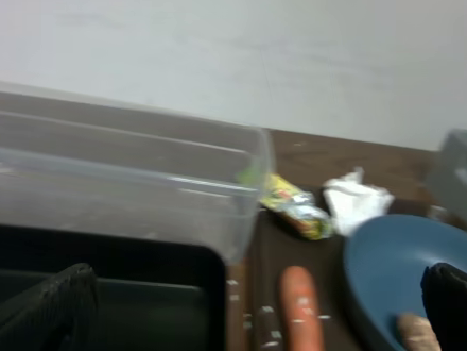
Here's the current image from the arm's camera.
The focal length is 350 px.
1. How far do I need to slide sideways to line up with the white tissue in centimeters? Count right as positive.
11.8
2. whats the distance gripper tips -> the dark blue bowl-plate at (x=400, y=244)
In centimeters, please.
31.9
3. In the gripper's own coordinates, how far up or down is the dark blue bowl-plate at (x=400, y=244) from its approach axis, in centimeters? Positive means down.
17.3
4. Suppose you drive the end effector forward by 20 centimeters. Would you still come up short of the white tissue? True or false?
True
